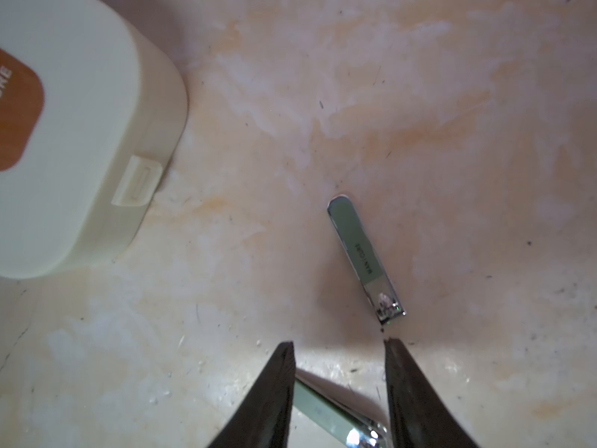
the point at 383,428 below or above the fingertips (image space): below
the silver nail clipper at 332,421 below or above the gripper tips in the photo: below
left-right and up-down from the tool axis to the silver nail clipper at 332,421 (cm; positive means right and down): -0.2, +4.7
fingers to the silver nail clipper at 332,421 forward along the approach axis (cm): 0.6
